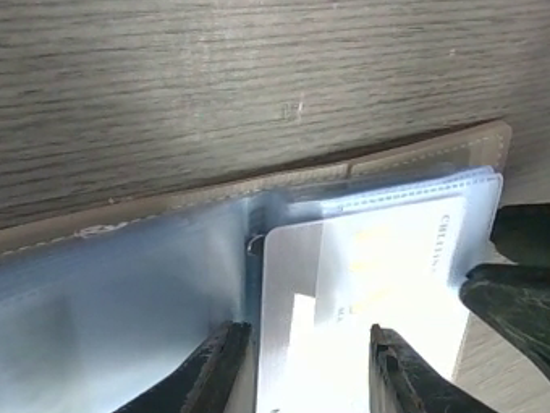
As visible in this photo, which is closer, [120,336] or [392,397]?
[392,397]

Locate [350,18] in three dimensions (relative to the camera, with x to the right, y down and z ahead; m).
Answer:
(0.016, -0.039, 0.135)

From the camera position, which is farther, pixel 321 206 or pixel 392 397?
pixel 321 206

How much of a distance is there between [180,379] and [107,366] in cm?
3.2

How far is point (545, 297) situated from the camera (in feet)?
0.496

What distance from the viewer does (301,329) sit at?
0.506 ft

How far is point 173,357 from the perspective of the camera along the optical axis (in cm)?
14.1

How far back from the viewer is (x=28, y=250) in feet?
0.402

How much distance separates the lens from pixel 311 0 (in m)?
0.128

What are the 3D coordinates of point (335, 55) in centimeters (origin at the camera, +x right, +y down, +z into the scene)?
(1.3, -3.2, 13.8)

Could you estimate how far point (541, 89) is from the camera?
17.8cm

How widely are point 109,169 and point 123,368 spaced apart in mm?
42

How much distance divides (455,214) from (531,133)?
4.8 cm

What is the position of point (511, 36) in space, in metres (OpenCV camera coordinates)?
(0.060, -0.043, 0.161)

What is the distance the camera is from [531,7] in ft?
0.524

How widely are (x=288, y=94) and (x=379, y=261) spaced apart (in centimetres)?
4.6

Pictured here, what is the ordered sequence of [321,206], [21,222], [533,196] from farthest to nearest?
[533,196]
[321,206]
[21,222]

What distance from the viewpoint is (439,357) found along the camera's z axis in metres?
0.187

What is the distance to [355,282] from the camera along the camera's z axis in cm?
15.3

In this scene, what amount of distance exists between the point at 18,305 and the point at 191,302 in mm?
35

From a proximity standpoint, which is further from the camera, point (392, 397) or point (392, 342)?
point (392, 342)

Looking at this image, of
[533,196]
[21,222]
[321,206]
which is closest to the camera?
[21,222]

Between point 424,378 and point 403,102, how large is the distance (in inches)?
2.93
